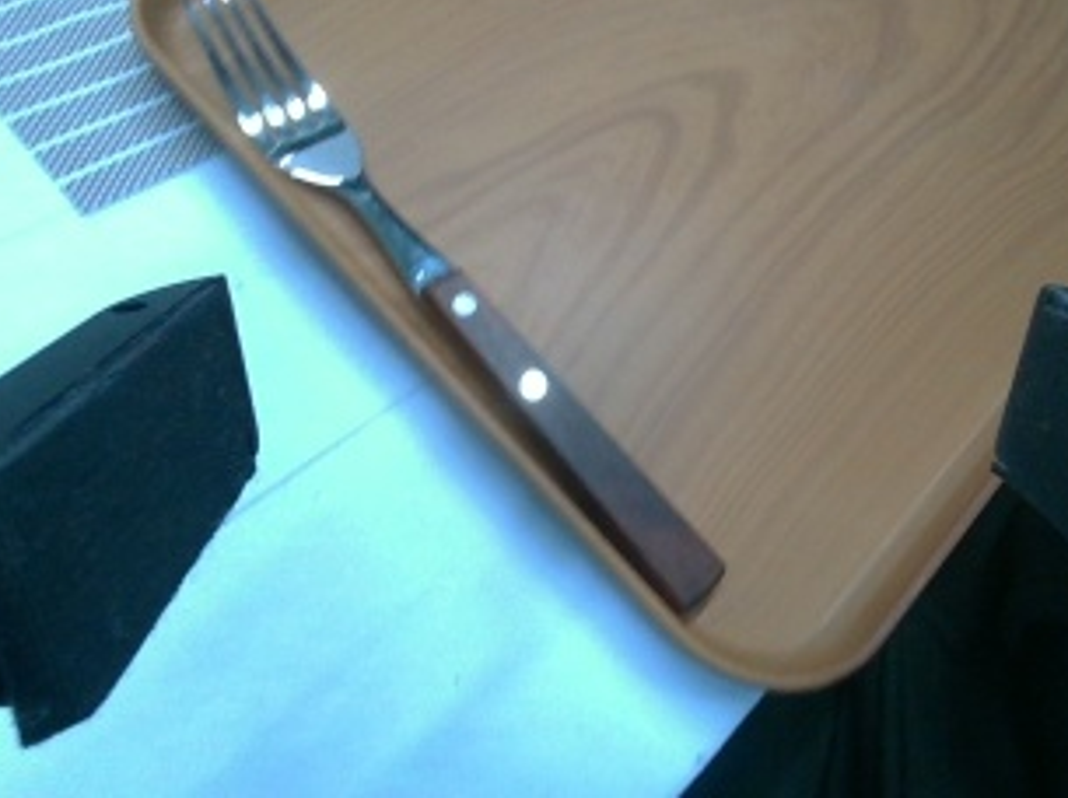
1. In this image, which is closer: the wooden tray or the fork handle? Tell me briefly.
Looks like the fork handle.
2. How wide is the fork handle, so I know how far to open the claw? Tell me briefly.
About 1.6 cm.
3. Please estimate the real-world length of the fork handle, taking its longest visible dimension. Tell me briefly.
My estimate is 10.2 cm.
